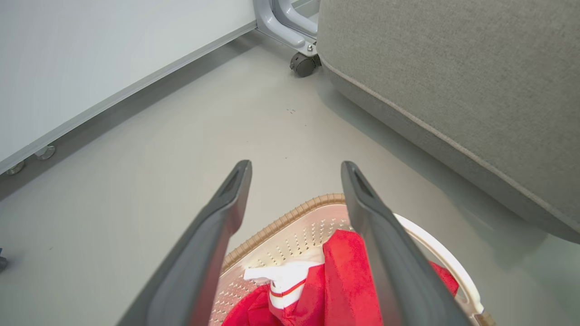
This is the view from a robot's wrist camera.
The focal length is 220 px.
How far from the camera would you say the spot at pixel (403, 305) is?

The spot at pixel (403, 305) sits about 5.2 cm away.

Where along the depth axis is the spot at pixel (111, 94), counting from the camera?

Its depth is about 43.4 cm.

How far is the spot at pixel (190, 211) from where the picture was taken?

It's roughly 38.9 cm from the lens.

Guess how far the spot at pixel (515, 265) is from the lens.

32.8 cm or so.

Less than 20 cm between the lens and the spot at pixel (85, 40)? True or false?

False.

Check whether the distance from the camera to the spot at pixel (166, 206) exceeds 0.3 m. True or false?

True.

